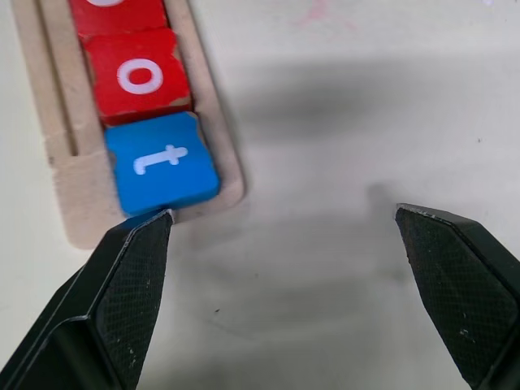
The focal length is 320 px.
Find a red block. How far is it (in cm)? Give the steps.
Location: (138, 69)
Opposite edges: (94, 83), (182, 65)
Apparent size = sqrt((182 - 94)^2 + (83 - 65)^2) = 90 px
Real size: about 3.2 cm
Distance = focal length * real size / apparent size = 320 * 3.2 / 90 = 11.4 cm
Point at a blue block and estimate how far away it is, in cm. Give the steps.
Location: (163, 168)
Opposite edges: (115, 175), (208, 153)
Apparent size = sqrt((208 - 115)^2 + (175 - 153)^2) = 96 px
Real size: about 3.1 cm
Distance = focal length * real size / apparent size = 320 * 3.1 / 96 = 10.3 cm
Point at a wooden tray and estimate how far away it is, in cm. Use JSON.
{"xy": [58, 75], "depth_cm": 12.0}
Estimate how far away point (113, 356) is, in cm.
6.2
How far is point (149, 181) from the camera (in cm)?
10.5
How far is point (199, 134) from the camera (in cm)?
11.3
